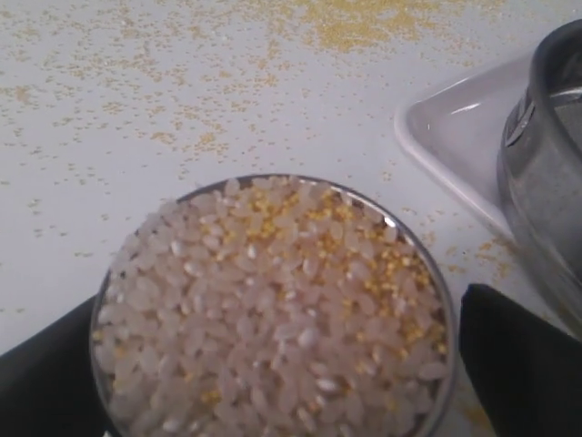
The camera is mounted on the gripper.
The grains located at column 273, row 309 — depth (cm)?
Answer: 8.3 centimetres.
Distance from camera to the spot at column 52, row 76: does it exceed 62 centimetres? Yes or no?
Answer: No.
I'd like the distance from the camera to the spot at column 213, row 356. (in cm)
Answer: 7.8 centimetres.
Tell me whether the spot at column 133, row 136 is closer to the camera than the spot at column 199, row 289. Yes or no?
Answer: No.
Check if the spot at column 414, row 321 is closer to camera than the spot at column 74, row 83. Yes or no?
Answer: Yes.
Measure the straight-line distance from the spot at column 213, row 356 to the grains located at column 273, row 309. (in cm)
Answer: 1.3 centimetres.
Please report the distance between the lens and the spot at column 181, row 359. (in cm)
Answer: 7.7 centimetres.
